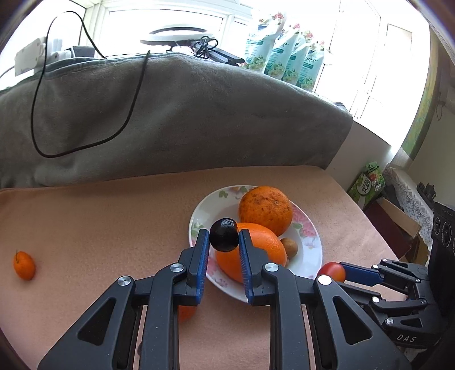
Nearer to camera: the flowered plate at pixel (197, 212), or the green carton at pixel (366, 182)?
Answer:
The flowered plate.
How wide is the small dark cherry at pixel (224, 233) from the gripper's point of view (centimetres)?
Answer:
2.0 centimetres.
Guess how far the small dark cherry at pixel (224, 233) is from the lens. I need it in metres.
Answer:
0.115 metres.
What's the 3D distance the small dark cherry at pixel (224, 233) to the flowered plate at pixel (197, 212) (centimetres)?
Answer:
10.4 centimetres.
